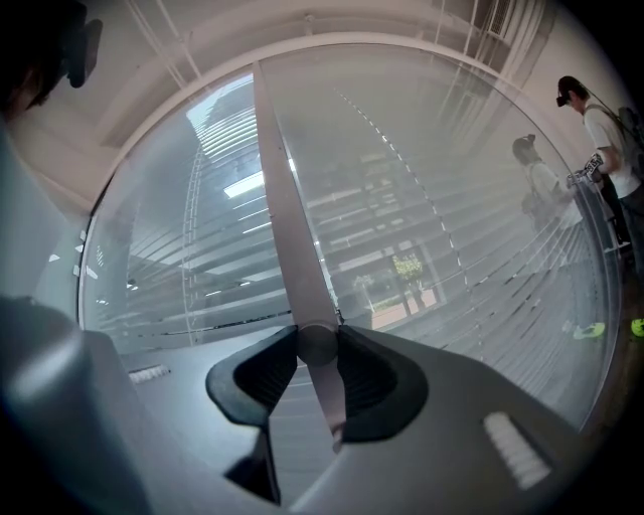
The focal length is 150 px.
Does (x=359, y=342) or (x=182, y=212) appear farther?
(x=182, y=212)

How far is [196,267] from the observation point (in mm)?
175

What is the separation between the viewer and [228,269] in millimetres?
167

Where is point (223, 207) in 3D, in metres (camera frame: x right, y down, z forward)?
(-0.132, -0.063, 0.192)

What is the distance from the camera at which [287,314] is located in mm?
148

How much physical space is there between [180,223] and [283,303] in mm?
222

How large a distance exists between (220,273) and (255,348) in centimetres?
13.5

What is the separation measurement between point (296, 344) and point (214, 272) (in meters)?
0.139

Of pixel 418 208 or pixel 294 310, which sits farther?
pixel 418 208

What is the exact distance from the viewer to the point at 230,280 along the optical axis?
0.163 m

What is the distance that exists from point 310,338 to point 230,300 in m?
0.110

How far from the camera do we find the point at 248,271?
0.540 ft

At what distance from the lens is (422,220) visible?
0.511 ft

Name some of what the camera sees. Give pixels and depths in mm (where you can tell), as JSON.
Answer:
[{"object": "small round knob", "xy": [316, 342], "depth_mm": 98}, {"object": "slim vertical frame post", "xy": [288, 220]}]

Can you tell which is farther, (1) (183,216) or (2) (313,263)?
(1) (183,216)

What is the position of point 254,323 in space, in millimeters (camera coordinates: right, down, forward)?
(-68, 76, 148)

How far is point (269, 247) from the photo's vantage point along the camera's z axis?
6.74 inches

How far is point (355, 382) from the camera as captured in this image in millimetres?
72
